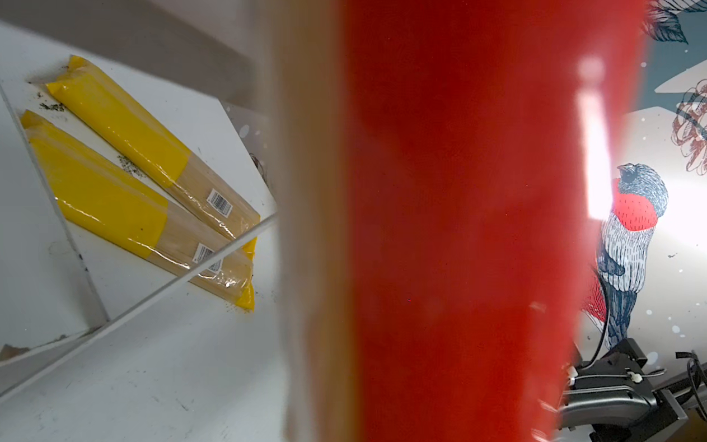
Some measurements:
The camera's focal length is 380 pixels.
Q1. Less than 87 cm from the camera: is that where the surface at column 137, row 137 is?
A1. Yes.

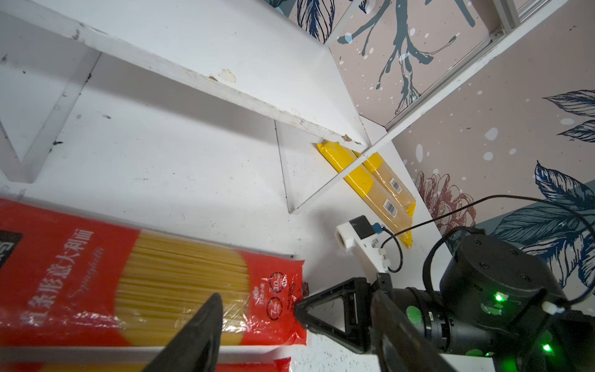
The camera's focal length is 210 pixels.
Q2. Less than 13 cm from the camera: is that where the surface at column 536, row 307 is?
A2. No.

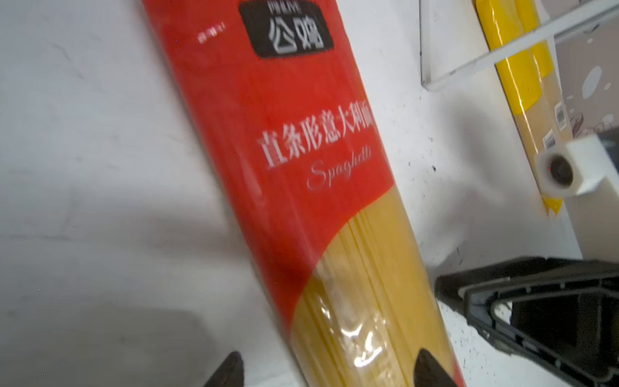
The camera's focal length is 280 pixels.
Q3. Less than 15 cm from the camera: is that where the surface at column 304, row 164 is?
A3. Yes.

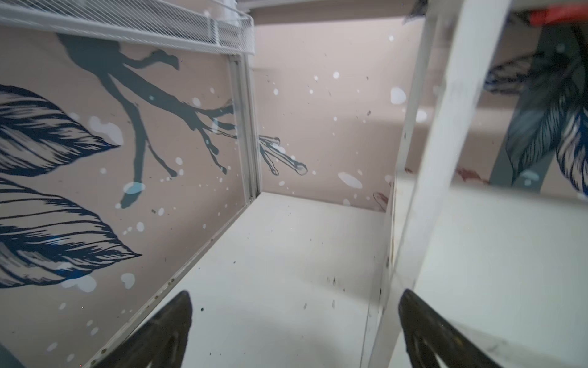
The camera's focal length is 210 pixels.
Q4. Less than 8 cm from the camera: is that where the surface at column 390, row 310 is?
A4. No.

